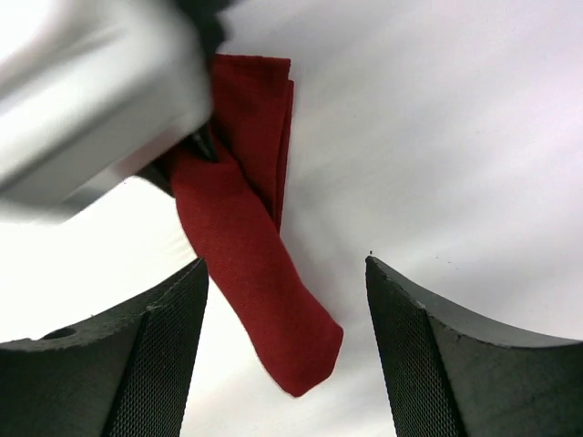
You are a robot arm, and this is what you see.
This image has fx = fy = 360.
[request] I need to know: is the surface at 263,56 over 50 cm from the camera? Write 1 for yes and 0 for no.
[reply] 0
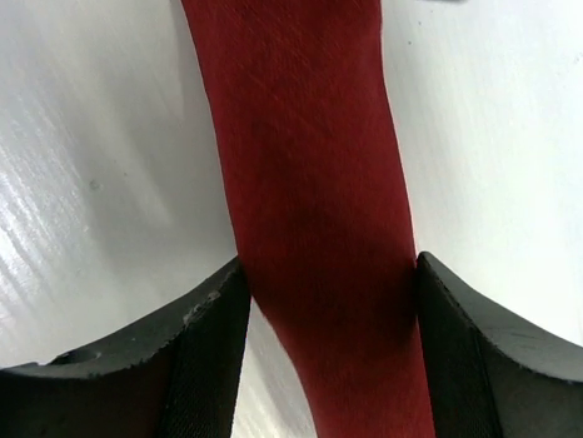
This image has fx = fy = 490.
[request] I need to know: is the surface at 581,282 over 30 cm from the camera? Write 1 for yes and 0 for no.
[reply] 0
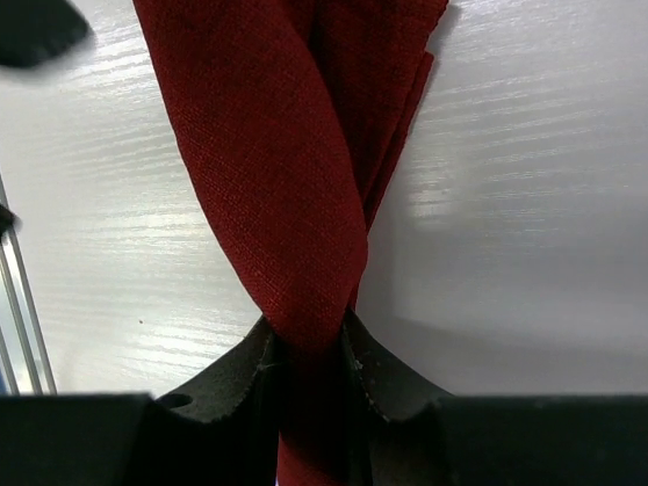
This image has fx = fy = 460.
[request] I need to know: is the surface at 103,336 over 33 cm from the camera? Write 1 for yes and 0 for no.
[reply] 0
